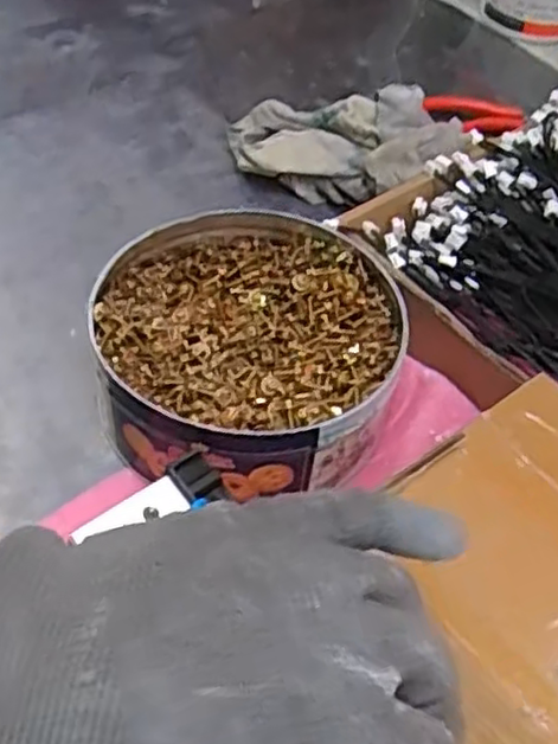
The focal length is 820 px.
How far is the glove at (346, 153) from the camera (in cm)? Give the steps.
Edges: (235, 164), (466, 134)
Real size ~ 15.1 cm
Apparent size = sqrt((466 - 235)**2 + (164 - 134)**2) = 233 px
Depth = focal length * real size / apparent size = 820 * 15.1 / 233 = 53.1 cm
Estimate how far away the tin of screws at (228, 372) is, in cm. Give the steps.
Edges: (89, 338), (410, 338)
Real size ~ 16.1 cm
Apparent size = 410 - 89 = 321 px
Depth = focal length * real size / apparent size = 820 * 16.1 / 321 = 41.1 cm
